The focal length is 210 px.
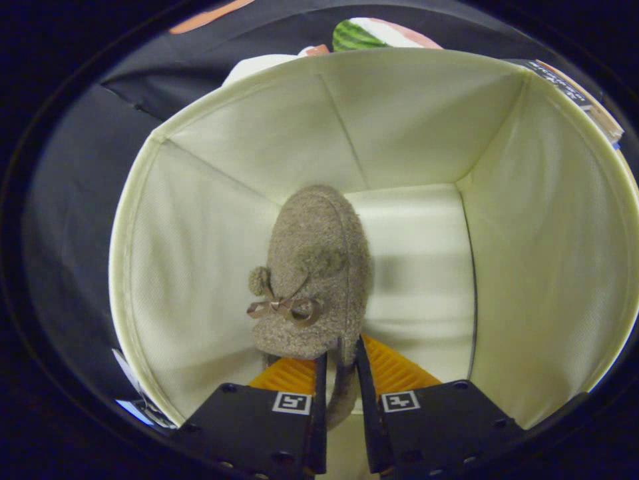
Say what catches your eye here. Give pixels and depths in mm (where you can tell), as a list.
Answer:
- cream box [533,267]
- fuzzy grey-brown shoe [313,280]: 123 mm

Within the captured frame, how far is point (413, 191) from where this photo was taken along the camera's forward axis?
18.5 cm

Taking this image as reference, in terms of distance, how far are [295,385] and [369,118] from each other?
15.6 cm

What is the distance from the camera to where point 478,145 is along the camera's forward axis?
0.330 feet

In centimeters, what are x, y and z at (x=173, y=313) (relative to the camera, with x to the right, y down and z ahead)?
(-8.6, 4.7, 9.4)

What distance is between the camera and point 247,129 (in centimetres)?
10.0

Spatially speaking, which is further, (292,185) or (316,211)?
(292,185)

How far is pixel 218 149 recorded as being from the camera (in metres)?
0.114

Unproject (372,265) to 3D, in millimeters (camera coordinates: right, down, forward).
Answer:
(45, 26, 181)

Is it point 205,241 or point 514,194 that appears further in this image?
point 205,241

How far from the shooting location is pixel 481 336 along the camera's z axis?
0.383 ft

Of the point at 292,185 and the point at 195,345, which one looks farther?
the point at 292,185

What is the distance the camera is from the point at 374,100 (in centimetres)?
8.0

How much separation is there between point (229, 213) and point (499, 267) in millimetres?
195

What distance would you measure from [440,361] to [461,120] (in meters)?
0.205

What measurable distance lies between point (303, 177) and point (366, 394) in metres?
0.165

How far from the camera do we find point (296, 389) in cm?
7.2

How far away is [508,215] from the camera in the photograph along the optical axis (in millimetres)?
89
